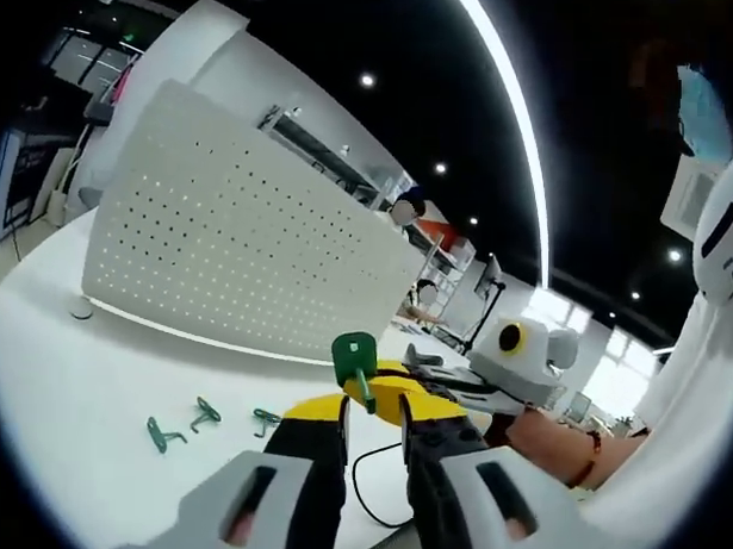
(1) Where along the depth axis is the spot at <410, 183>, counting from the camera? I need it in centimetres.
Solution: around 323.3 centimetres
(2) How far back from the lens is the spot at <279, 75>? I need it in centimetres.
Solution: around 204.0 centimetres
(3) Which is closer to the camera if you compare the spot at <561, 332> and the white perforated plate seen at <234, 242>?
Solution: the spot at <561, 332>
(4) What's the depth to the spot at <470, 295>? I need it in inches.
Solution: around 210.2 inches
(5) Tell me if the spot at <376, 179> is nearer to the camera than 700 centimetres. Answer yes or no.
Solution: yes
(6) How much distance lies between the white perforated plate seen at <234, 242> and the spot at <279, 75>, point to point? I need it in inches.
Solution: around 112.3 inches
